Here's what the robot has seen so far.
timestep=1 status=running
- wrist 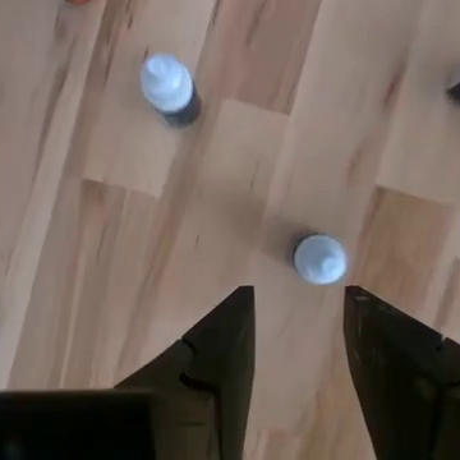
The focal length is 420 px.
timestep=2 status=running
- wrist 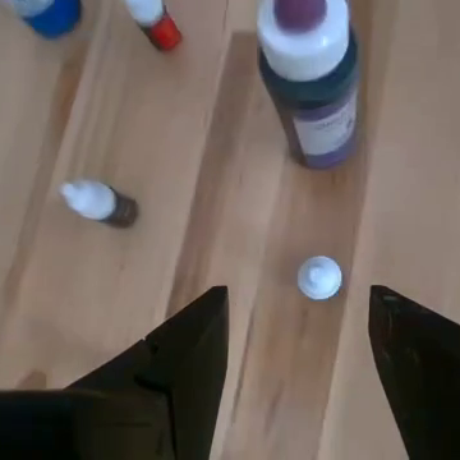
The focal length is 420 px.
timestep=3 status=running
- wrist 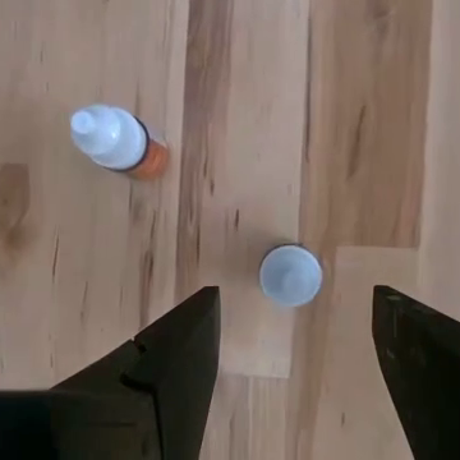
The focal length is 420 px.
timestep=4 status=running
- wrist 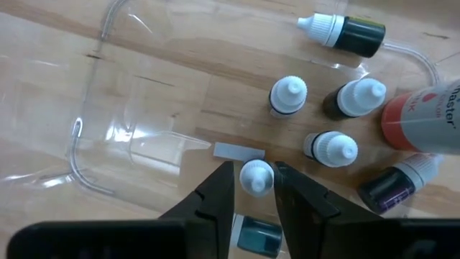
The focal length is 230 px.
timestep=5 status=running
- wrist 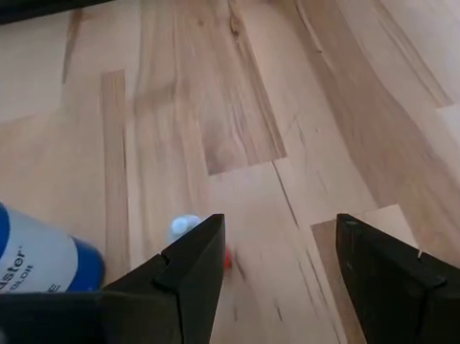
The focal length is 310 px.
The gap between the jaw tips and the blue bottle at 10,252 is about 3 inches.
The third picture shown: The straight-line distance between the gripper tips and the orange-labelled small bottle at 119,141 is 3 inches.
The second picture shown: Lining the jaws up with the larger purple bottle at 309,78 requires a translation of 0 inches to the right and 2 inches up.
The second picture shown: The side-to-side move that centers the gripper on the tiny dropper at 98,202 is 3 inches to the left.
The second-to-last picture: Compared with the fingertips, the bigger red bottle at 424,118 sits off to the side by 3 inches to the right.
